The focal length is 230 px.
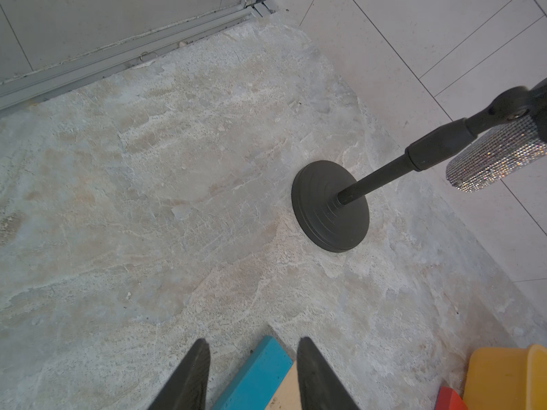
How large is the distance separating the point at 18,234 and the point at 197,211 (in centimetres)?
12.8

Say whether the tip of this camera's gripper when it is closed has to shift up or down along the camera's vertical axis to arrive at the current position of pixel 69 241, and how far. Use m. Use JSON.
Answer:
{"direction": "up", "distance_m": 0.029}

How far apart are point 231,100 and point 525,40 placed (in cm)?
36.7

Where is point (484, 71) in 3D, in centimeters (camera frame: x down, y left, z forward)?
(-17.1, -28.7, 34.8)

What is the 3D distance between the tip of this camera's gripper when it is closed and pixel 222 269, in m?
0.122

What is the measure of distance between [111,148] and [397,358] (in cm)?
36.4

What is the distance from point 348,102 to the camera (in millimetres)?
399

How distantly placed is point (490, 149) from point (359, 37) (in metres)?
0.284

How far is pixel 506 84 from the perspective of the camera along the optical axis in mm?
344

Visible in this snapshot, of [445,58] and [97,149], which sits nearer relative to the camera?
[97,149]

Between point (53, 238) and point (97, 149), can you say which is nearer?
point (53, 238)

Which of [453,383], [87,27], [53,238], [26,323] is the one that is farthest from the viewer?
[453,383]

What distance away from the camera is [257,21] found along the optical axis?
360 mm

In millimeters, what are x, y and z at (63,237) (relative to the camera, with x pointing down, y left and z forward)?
(23, 158, 158)

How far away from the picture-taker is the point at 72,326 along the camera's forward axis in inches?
5.69

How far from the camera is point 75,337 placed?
0.471ft

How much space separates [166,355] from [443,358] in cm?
33.9

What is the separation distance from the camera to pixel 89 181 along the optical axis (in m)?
0.179

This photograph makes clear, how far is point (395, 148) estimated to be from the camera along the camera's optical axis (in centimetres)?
42.0

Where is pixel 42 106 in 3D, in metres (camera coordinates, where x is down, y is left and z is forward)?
(-0.078, 0.195, 0.181)

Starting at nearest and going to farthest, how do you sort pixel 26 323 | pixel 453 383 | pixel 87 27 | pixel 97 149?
1. pixel 26 323
2. pixel 97 149
3. pixel 87 27
4. pixel 453 383

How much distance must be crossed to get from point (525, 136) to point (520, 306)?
423 mm

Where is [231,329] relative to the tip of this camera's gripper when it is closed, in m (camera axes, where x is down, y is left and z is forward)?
(0.048, 0.029, 0.101)

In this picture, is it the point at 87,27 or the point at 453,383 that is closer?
the point at 87,27

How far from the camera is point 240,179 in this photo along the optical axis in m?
0.249

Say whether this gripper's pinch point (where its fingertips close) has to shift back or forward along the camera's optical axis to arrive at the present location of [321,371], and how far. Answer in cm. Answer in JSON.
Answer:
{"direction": "back", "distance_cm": 2.2}

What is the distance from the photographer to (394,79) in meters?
0.399
